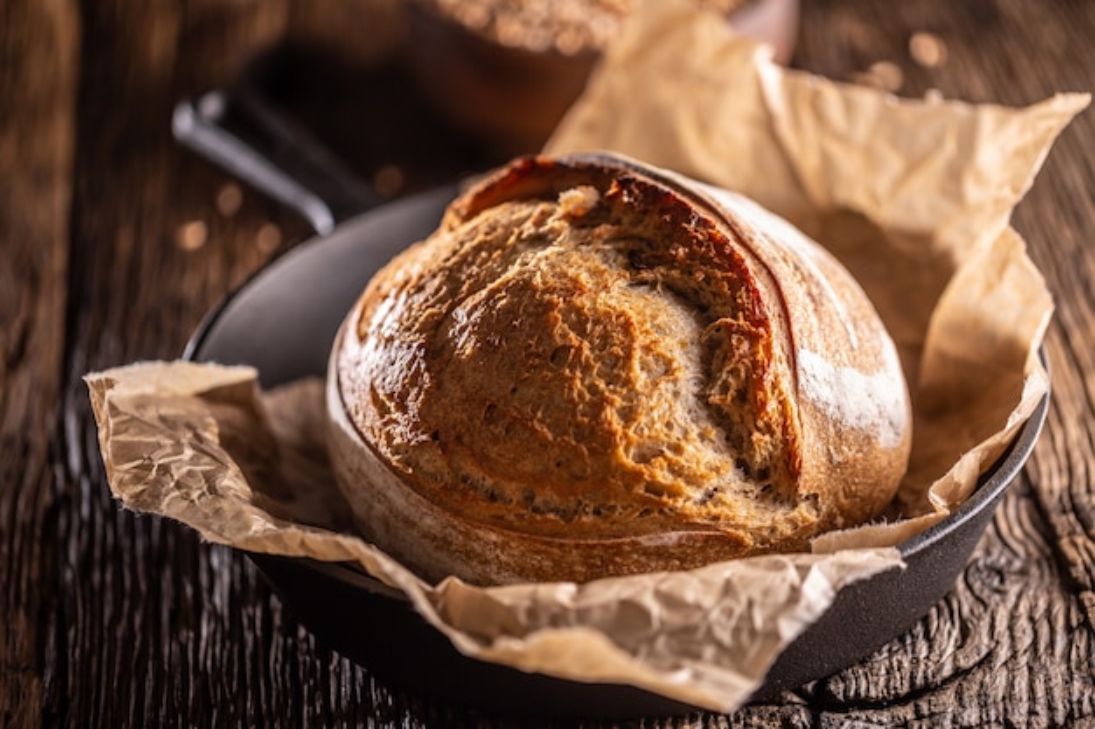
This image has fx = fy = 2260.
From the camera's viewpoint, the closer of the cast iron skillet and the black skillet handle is the cast iron skillet.
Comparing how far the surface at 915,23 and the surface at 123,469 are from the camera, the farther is the surface at 915,23.
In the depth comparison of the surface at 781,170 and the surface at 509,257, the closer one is the surface at 509,257.
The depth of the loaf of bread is 0.739 metres.
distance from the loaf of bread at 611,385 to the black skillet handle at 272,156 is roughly 0.346 metres
